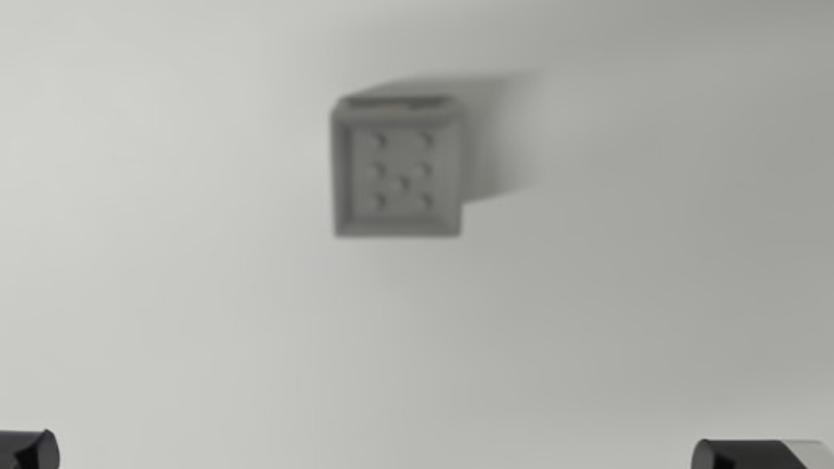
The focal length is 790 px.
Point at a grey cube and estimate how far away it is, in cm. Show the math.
Location: (398, 143)
Edge pixels: (334, 166), (461, 166)
Size in the image = 461 - 334 = 127 px
True size ≈ 5.3 cm
Depth = focal length * true size / size in the image = 790 * 5.3 / 127 = 33.0 cm
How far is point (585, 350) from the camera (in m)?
0.406
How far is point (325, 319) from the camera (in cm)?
40.3
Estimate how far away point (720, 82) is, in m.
0.367
